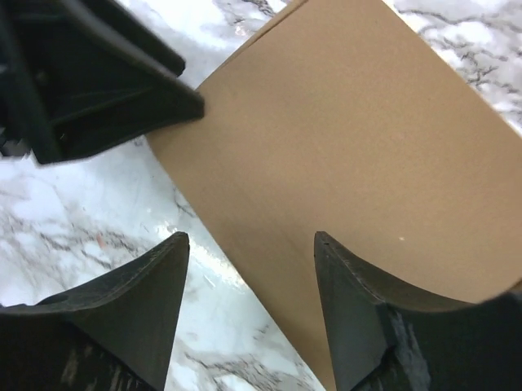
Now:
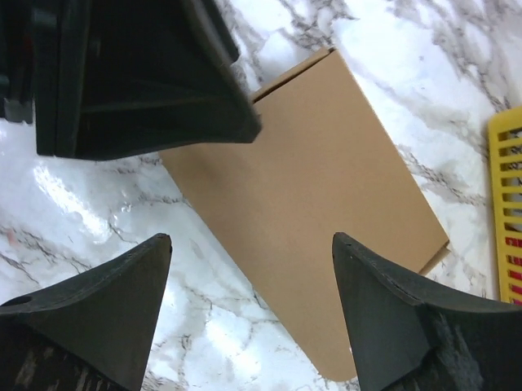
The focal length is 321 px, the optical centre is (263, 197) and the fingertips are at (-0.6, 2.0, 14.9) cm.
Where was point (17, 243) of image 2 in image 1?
[106, 246]
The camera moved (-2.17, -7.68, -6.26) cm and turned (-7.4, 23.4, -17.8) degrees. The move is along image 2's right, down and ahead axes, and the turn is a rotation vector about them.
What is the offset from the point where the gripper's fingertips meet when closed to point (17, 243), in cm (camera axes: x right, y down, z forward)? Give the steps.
Same point in image 1: (106, 246)
Lens distortion: small
With the camera's turn undone = (106, 246) rotated by (7.4, -23.4, 17.8) degrees = (-114, 120)
Parallax in x = -114 − 17 = -131 px
Pixels from centre = -114 − 263 = -377 px
Depth = (focal length × move right − pixels from centre × move ahead) ÷ parallax = (321 × (-2.17) − (-377) × (-6.26)) ÷ (-131) = (-696.57 − 2360.02) ÷ (-131) = -3056.59 ÷ (-131) = 23.3 cm
Right of the camera ≈ -18.1 cm
Down from the camera ≈ 3.5 cm
Offset = (right, down, depth) − fingertips = (-18.1, 3.5, 23.3) − (-0.6, 2.0, 14.9) = (-17.5, 1.5, 8.4) cm
Between the fingers? no
